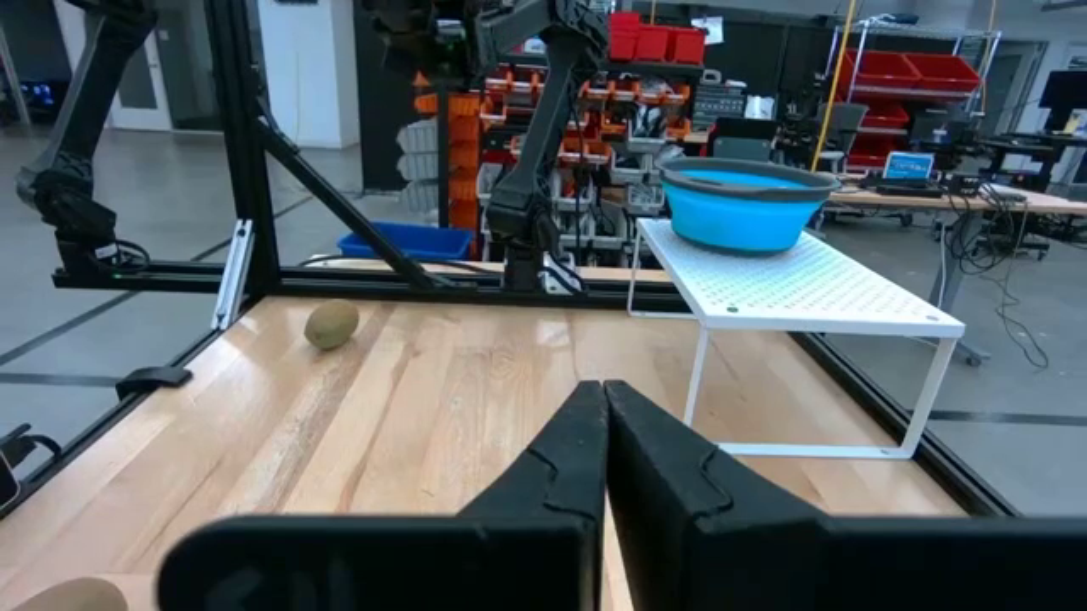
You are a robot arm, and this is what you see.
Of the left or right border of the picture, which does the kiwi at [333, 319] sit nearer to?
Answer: left
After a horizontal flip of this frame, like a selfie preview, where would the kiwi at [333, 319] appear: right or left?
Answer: right
